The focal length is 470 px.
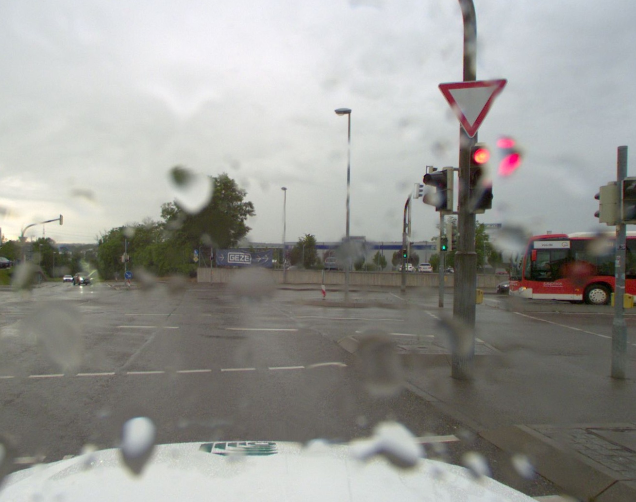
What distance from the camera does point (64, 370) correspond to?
6375mm

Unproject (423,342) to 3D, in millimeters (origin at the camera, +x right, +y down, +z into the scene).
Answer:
(1811, 1639, 9003)

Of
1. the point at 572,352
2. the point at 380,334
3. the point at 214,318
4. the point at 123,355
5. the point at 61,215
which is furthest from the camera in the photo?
the point at 61,215

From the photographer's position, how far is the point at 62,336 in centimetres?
984

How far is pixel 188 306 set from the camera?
18.2 metres

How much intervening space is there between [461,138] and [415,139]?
1.93ft

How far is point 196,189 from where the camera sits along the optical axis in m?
52.3

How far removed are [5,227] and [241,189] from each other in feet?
76.6

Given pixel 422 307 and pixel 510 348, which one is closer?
pixel 510 348

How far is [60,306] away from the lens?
59.8 ft

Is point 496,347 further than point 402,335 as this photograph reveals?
No

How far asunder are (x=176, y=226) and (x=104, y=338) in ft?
168

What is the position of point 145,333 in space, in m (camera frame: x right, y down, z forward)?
(-4.06, 1.91, 10.42)

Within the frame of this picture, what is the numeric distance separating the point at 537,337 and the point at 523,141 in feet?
20.2

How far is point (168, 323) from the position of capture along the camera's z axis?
12.5 metres

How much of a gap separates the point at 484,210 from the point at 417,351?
2551mm

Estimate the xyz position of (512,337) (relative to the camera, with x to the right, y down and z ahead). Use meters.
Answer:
(4.12, 1.90, 11.29)

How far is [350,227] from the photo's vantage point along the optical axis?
67.2 feet

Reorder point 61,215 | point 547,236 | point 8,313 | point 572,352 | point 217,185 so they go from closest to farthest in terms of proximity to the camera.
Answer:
point 572,352 < point 8,313 < point 547,236 < point 61,215 < point 217,185

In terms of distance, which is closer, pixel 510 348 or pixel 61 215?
pixel 510 348

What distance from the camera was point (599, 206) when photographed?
7.80 metres

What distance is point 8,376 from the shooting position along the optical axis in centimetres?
601

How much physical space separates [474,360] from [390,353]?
1.32m
